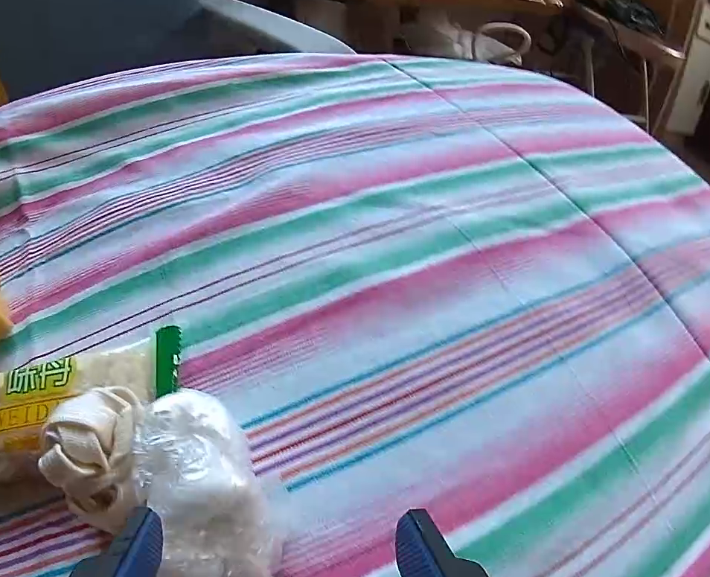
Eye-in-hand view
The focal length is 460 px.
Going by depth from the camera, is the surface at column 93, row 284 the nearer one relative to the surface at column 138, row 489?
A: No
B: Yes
A
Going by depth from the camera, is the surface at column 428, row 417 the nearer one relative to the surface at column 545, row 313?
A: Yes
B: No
A
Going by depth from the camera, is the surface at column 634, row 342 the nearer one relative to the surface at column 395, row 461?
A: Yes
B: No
B
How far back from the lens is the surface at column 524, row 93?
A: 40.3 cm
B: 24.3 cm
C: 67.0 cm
A
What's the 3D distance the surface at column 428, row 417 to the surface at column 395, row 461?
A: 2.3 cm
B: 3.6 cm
A
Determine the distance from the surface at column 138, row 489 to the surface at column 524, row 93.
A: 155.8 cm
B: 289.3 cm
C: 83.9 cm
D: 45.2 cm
D
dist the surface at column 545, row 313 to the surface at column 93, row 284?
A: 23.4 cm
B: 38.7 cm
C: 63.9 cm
A
